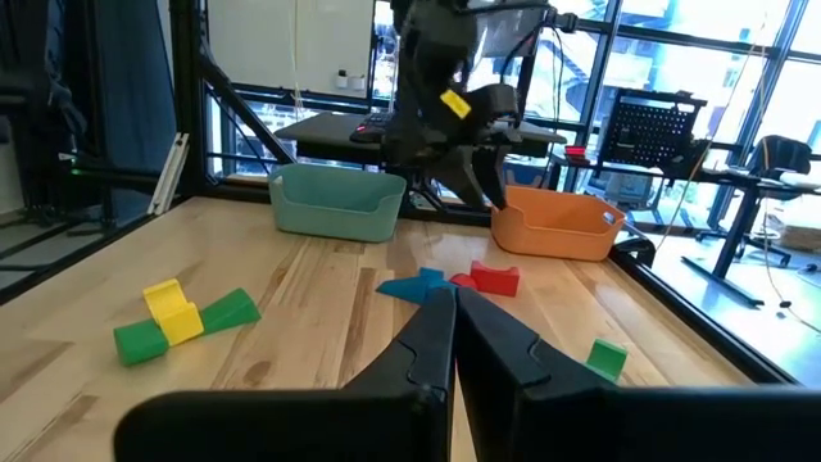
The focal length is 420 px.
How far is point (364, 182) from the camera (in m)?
0.72
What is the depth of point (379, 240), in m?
0.63
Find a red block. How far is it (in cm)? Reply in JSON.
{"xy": [497, 281], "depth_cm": 51.5}
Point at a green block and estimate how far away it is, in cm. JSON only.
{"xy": [235, 312], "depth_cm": 39.2}
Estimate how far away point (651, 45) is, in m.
3.33
